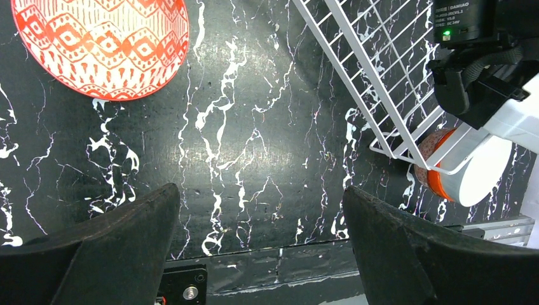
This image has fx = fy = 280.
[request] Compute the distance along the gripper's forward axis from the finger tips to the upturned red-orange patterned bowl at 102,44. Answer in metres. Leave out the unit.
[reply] 0.15
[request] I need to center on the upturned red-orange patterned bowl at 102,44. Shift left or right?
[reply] left
